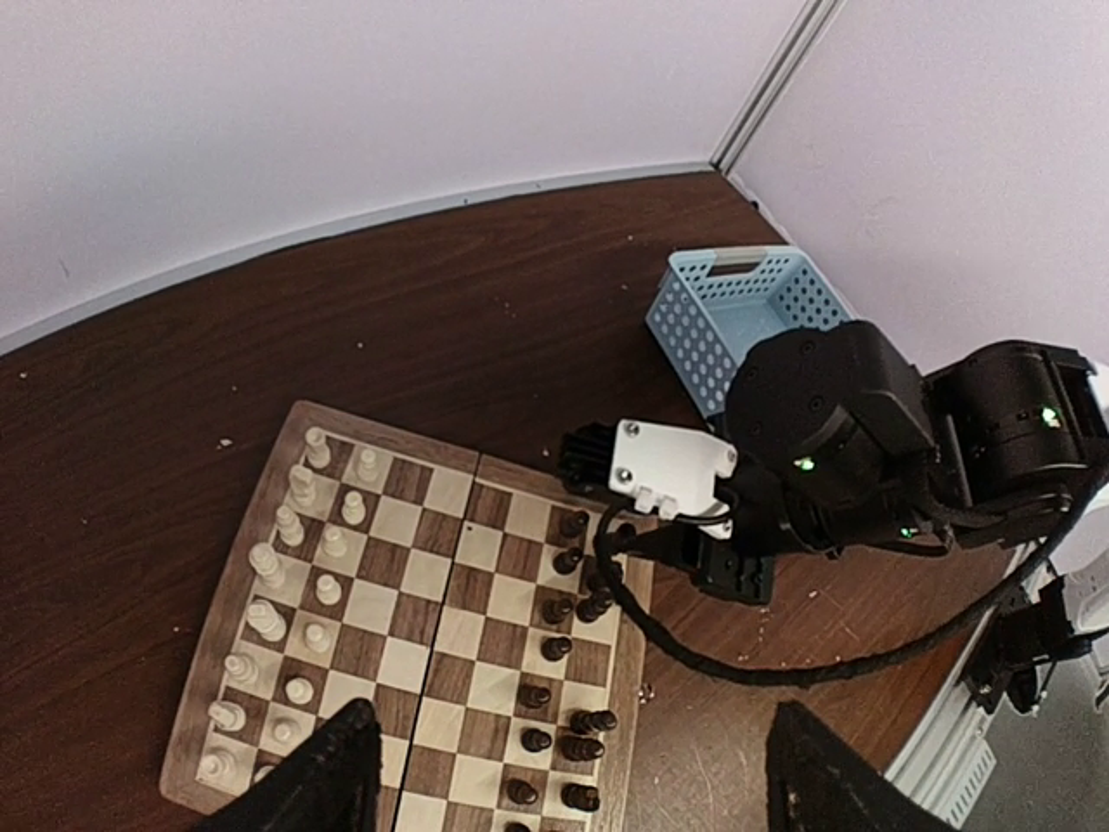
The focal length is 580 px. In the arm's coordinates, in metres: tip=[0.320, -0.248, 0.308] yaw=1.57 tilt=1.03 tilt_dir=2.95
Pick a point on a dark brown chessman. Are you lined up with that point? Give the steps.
Dark brown chessman: at (522, 793)
Going straight down, the gripper lands at: (437, 754)
Gap right in the picture: about 0.051 m
Gap up in the picture: about -0.022 m
Picture right, in the arm's axes = (cos(yaw), sin(yaw)) = (cos(1.57), sin(1.57)) = (0.001, 1.000)
Picture up, in the arm's axes = (-sin(yaw), cos(yaw)) = (-1.000, 0.001)
Move = gap right * picture right + gap up * picture up = 0.051 * (0.001, 1.000) + (-0.022) * (-1.000, 0.001) = (0.022, 0.051) m
Goal = tip + move = (0.320, -0.248) + (0.022, 0.051) = (0.342, -0.197) m
Distance to move = sqrt(0.022^2 + 0.051^2) = 0.056 m
Lined up (within 0.02 m)? 0.056 >= 0.02, so no
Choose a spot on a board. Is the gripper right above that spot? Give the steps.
Board: at (444, 576)
Going straight down, the gripper lands at: (437, 754)
Gap right in the picture: about -0.004 m
Gap up in the picture: about 0.115 m
Picture right, in the arm's axes = (cos(yaw), sin(yaw)) = (cos(1.57), sin(1.57)) = (0.001, 1.000)
Picture up, in the arm's axes = (-sin(yaw), cos(yaw)) = (-1.000, 0.001)
Move = gap right * picture right + gap up * picture up = -0.004 * (0.001, 1.000) + 0.115 * (-1.000, 0.001) = (-0.115, -0.004) m
Goal = tip + move = (0.320, -0.248) + (-0.115, -0.004) = (0.205, -0.252) m
Distance to move = sqrt((-0.115)^2 + (-0.004)^2) = 0.115 m
Lined up (within 0.02 m)? 0.115 >= 0.02, so no
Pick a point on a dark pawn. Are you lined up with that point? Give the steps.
Dark pawn: at (583, 798)
Going straight down, the gripper lands at: (437, 754)
Gap right in the picture: about 0.085 m
Gap up in the picture: about -0.024 m
Picture right, in the arm's axes = (cos(yaw), sin(yaw)) = (cos(1.57), sin(1.57)) = (0.001, 1.000)
Picture up, in the arm's axes = (-sin(yaw), cos(yaw)) = (-1.000, 0.001)
Move = gap right * picture right + gap up * picture up = 0.085 * (0.001, 1.000) + (-0.024) * (-1.000, 0.001) = (0.024, 0.085) m
Goal = tip + move = (0.320, -0.248) + (0.024, 0.085) = (0.344, -0.163) m
Distance to move = sqrt(0.024^2 + 0.085^2) = 0.088 m
Lined up (within 0.02 m)? 0.088 >= 0.02, so no
